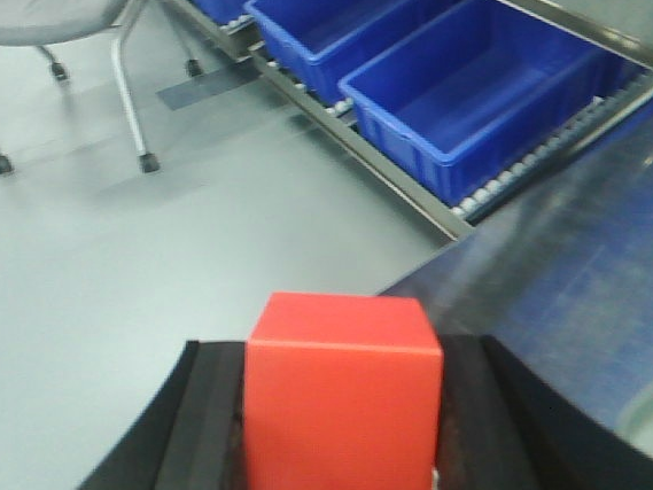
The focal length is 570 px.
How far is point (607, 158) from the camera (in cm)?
42.4
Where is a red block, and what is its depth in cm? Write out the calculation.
Pixel: (344, 371)
Endpoints: (245, 405), (438, 405)
Size in the image = 438 - 245 = 193 px
Physical size ~ 3.3 cm
Distance from the camera = focal length * physical size / size in the image = 570 * 3.3 / 193 = 9.7 cm
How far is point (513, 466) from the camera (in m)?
0.081
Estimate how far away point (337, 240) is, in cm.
140.6
